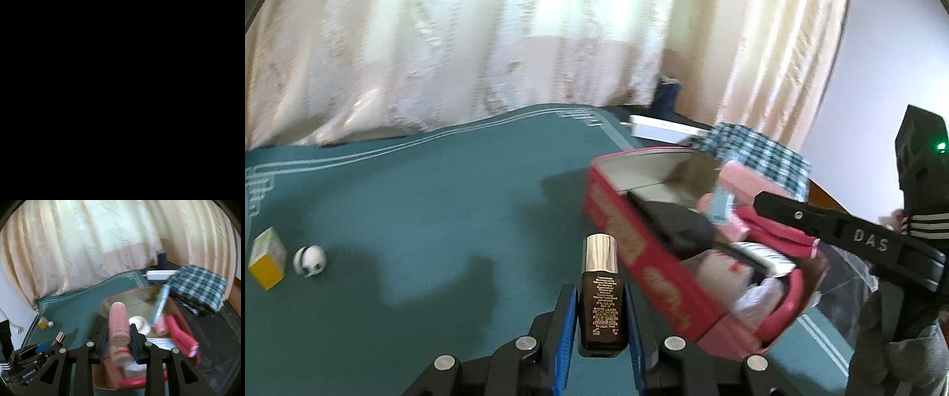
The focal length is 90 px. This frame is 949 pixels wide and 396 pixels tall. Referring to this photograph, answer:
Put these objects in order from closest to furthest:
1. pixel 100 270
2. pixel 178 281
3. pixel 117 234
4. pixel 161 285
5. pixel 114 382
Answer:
pixel 114 382 < pixel 178 281 < pixel 161 285 < pixel 117 234 < pixel 100 270

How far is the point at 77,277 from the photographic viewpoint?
1.562ft

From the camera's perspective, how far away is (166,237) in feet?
1.267

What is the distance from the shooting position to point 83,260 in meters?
0.414

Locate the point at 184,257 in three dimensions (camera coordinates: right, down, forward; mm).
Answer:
(356, -242, 355)

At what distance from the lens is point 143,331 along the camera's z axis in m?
0.192

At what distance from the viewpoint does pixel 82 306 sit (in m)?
0.415

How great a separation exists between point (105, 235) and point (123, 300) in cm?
36.2

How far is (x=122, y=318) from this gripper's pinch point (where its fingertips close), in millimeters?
19

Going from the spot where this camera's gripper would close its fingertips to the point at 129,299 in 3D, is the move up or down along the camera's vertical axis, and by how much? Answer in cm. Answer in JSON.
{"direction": "up", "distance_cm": 4.8}

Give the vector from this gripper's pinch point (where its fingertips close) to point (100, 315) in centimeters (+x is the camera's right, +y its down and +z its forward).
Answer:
(-4.4, -0.6, 8.7)

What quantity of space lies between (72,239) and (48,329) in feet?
1.544

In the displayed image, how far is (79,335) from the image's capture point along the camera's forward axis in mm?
282

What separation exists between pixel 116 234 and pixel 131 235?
0.278 ft

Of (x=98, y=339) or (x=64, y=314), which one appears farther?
(x=64, y=314)

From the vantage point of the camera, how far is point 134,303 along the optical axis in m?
0.300

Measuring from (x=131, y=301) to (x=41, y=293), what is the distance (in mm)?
636

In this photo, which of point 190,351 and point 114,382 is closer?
point 190,351

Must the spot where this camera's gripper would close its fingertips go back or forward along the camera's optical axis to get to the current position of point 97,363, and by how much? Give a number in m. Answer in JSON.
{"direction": "back", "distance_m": 0.063}

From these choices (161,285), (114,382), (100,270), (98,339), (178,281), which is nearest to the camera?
(98,339)

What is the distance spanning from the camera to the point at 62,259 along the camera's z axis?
411 millimetres

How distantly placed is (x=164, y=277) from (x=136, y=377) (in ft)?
1.254

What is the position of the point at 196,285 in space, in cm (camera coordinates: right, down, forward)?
(22.3, -4.9, 19.3)

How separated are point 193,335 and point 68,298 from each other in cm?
66.1

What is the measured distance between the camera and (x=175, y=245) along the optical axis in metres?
0.355

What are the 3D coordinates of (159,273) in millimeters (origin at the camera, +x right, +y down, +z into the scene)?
(183, -132, 372)

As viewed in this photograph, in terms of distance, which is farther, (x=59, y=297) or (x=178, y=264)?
(x=59, y=297)
